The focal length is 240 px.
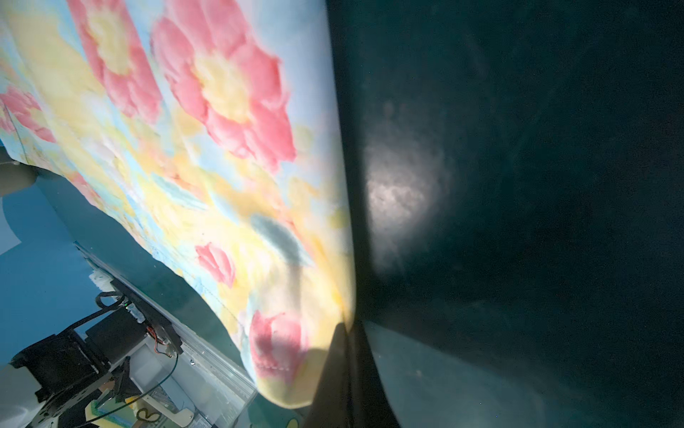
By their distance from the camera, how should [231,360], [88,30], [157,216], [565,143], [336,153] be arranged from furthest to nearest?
1. [231,360]
2. [157,216]
3. [88,30]
4. [336,153]
5. [565,143]

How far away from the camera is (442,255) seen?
0.068 metres

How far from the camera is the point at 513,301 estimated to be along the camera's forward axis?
0.063m

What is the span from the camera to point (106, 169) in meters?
0.168

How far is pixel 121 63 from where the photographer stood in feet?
0.298

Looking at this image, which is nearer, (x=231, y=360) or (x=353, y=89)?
(x=353, y=89)

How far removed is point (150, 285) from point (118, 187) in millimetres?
182

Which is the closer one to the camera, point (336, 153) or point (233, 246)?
point (336, 153)

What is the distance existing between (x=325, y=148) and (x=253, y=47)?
2.8 centimetres

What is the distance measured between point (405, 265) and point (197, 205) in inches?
3.96

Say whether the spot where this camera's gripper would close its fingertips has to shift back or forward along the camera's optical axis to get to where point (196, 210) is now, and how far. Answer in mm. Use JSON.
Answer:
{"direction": "forward", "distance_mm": 26}

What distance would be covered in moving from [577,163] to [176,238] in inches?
7.45

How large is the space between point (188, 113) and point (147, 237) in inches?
6.31

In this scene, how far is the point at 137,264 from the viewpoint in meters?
0.285

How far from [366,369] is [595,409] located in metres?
0.062

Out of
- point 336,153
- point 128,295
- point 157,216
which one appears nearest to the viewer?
point 336,153

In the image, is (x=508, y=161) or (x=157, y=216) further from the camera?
(x=157, y=216)

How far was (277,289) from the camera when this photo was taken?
0.351 feet

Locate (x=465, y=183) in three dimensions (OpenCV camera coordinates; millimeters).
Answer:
(29, -3, 57)

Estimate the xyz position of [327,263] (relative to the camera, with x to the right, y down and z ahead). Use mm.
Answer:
(-6, 21, 85)

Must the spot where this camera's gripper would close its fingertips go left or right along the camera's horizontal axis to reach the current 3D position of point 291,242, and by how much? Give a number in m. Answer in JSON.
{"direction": "left", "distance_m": 0.018}

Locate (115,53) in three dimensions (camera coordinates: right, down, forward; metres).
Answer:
(-0.086, -0.051, 0.090)

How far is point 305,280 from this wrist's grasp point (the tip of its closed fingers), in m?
0.024

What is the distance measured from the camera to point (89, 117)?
0.446ft

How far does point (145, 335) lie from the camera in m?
0.385

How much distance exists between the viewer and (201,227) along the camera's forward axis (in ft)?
0.419

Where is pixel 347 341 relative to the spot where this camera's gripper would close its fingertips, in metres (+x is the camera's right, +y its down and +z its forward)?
(0.002, -0.006, -0.015)
